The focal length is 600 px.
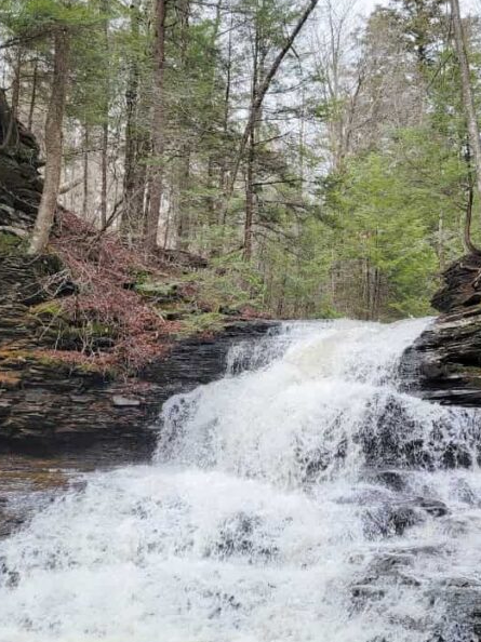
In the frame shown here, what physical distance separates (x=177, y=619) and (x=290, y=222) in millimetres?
12853

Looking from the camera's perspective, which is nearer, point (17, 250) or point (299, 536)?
point (299, 536)

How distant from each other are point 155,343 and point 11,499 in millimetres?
5065

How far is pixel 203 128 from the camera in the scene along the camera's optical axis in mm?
16024

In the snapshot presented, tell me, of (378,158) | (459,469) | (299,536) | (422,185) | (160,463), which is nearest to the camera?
(299,536)

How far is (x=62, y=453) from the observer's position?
10841 mm

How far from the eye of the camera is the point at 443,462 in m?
8.06

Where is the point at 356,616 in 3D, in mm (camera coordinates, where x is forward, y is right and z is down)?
(5236, 1064, 2726)

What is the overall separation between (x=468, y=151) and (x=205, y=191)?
22.5ft

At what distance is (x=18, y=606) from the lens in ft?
19.4

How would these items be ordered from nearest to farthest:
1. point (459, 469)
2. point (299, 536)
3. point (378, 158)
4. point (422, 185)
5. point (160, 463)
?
point (299, 536) → point (459, 469) → point (160, 463) → point (422, 185) → point (378, 158)

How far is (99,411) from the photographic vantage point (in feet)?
36.0

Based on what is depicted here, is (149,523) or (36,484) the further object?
(36,484)

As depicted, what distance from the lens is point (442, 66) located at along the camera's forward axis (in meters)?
14.0

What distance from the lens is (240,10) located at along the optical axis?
16771 mm

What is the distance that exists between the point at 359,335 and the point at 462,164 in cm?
584

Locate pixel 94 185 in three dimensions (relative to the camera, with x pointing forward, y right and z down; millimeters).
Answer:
(31401, -7187, -6712)

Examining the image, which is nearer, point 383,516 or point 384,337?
point 383,516

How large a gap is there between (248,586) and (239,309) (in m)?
9.45

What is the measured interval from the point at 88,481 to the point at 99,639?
136 inches

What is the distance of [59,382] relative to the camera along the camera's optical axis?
10.9 metres

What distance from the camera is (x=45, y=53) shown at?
1344 cm

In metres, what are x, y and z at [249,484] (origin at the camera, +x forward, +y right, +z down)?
(8.46, 0.13, 2.36)
